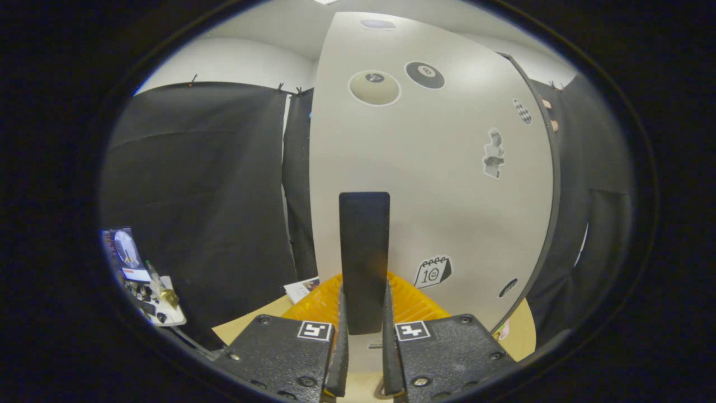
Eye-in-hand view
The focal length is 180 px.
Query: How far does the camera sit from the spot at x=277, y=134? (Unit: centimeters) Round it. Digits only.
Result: 82
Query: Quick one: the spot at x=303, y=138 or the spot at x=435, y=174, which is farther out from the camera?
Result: spot at x=303, y=138
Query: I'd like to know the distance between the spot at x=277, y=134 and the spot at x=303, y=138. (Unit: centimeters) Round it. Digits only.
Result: 15
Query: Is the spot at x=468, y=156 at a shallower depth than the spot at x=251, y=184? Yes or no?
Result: yes
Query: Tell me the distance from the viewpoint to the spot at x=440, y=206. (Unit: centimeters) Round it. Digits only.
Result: 14
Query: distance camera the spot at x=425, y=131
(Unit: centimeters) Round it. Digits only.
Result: 13
